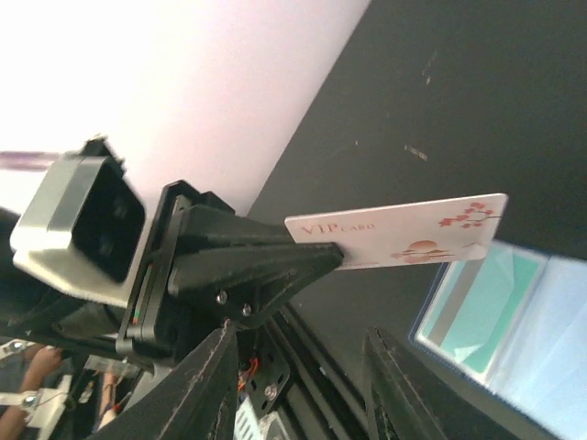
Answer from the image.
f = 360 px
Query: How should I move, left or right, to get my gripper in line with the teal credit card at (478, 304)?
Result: Right
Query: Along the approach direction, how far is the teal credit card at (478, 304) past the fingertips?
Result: 13.6 centimeters
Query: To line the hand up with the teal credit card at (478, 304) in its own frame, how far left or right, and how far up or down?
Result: Right: 13.1 centimeters, down: 9.5 centimeters
